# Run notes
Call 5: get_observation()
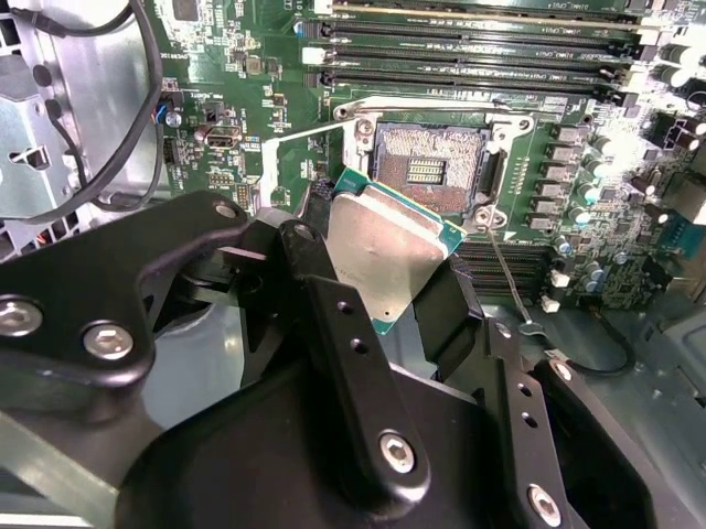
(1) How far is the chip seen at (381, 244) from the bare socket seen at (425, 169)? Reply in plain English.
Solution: The distance of the chip seen at (381, 244) from the bare socket seen at (425, 169) is about 0.106 m.
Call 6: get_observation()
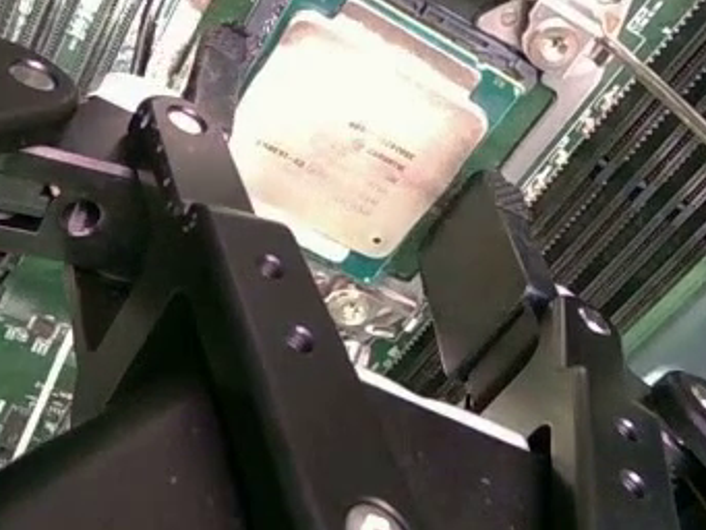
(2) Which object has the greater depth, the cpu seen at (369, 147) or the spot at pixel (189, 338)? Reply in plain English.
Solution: As for the cpu seen at (369, 147) and the spot at pixel (189, 338), the farther away is the cpu seen at (369, 147).
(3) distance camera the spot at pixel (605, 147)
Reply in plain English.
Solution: The spot at pixel (605, 147) has a depth from the camera of 0.164 m.
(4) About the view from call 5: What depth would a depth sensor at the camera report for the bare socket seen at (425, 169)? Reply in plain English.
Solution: Seen from the camera, the bare socket seen at (425, 169) lies at a depth of 0.238 m.
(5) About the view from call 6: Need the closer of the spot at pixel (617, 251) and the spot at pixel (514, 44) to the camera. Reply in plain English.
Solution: Looking at the spot at pixel (617, 251) and the spot at pixel (514, 44), what sits nearer the lens is the spot at pixel (514, 44).
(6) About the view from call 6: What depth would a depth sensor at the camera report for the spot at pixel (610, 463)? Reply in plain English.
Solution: The camera is separated from the spot at pixel (610, 463) by 0.094 m.
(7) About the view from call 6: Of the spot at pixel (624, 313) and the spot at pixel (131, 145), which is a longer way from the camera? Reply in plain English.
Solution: Between the spot at pixel (131, 145) and the spot at pixel (624, 313), the one that lies farther from the camera is the spot at pixel (624, 313).
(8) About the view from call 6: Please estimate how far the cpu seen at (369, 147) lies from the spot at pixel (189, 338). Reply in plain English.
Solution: The cpu seen at (369, 147) and the spot at pixel (189, 338) sit about 0.072 m from each other.
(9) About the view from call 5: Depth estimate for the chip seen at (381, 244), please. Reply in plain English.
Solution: The image puts the chip seen at (381, 244) at a depth of 0.146 m.
